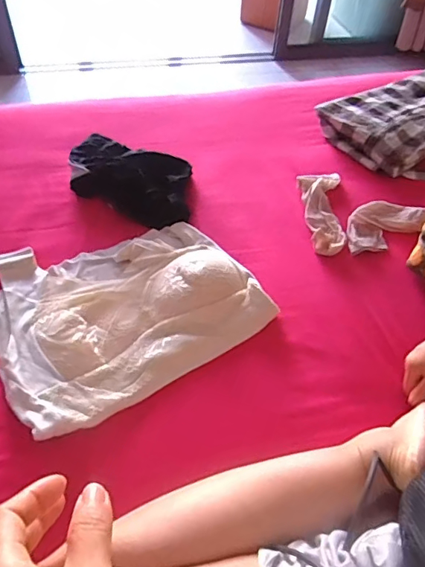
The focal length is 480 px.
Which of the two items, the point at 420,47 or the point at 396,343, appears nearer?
the point at 396,343

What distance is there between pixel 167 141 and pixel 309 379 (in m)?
0.501

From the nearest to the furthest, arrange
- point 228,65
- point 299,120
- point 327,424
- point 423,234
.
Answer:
point 327,424
point 423,234
point 299,120
point 228,65

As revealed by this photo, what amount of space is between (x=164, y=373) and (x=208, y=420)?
0.077m

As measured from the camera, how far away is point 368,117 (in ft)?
2.813

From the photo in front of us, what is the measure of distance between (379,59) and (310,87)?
50.89 inches

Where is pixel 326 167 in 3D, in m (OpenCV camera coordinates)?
(0.200, -0.203, 0.835)

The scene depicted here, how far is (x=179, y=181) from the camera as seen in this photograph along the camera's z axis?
0.770m

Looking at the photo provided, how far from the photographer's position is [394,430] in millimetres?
513

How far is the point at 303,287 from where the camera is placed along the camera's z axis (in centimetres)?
67.0

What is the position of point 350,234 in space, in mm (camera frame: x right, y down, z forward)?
(208, -74, 721)

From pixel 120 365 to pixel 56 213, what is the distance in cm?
28.3

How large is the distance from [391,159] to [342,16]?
178.5 cm

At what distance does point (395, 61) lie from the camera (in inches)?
80.72

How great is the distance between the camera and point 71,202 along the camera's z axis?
753 mm

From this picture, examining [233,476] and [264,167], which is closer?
[233,476]

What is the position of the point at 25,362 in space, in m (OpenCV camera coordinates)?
(-0.214, 0.090, 0.568)

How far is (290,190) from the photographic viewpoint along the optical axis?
80.0 centimetres

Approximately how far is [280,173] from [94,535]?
69.0 cm

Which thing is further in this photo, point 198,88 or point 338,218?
point 198,88

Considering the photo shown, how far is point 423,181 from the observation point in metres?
0.813

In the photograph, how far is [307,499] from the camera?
452 mm

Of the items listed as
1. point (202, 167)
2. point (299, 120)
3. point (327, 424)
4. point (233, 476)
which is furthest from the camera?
point (299, 120)
